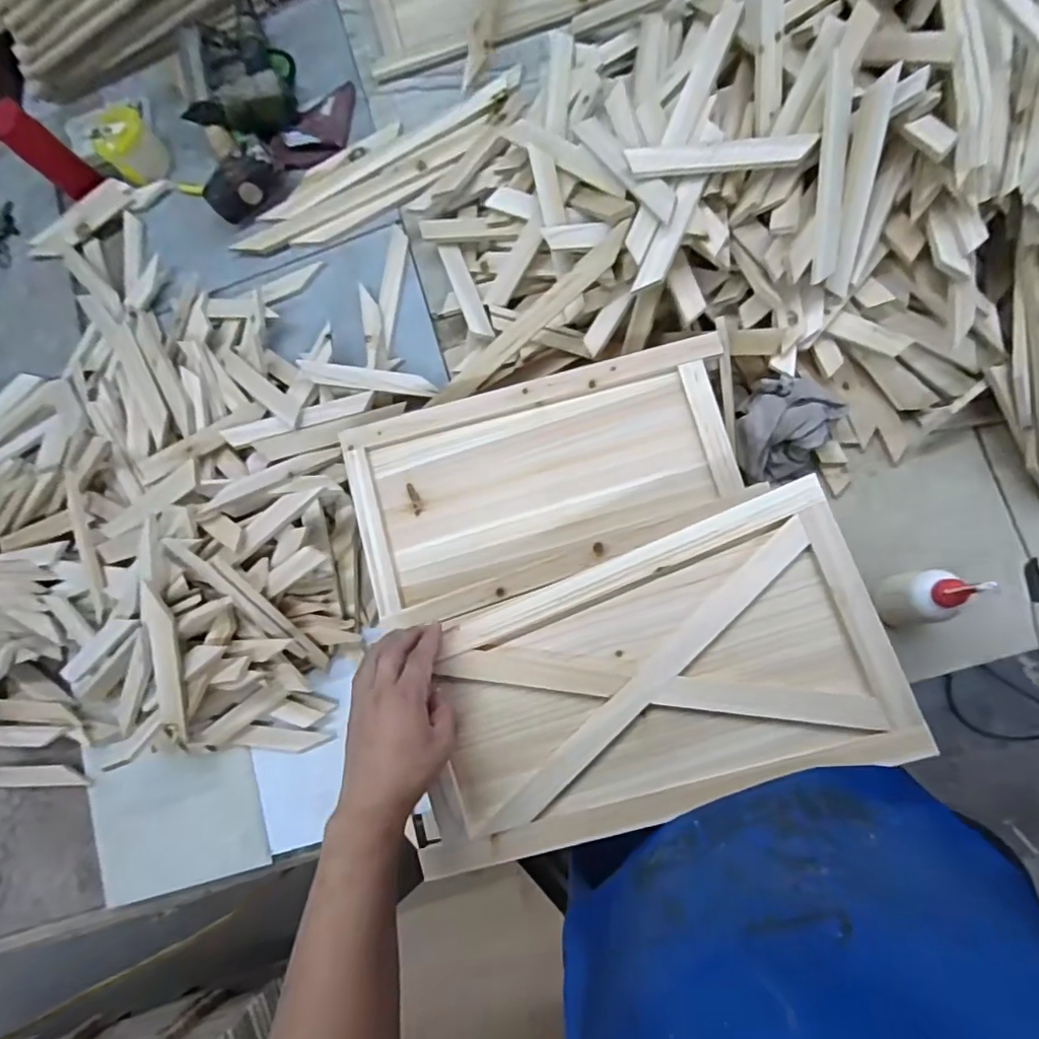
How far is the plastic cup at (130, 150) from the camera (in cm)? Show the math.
Edge pixels: (103, 111), (156, 182)
Actual size ≈ 12.9 cm
Apparent size = √((156 - 103)² + (182 - 111)²) = 89 px
Focal length ≈ 570 px
Distance = focal length · actual size / apparent size = 570 · 12.9 / 89 = 82.6 cm
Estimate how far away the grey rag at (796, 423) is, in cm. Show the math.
Edge pixels: (738, 415), (843, 415)
Actual size ≈ 12.5 cm
Apparent size = 843 - 738 = 105 px
Distance = focal length · actual size / apparent size = 570 · 12.5 / 105 = 67.9 cm
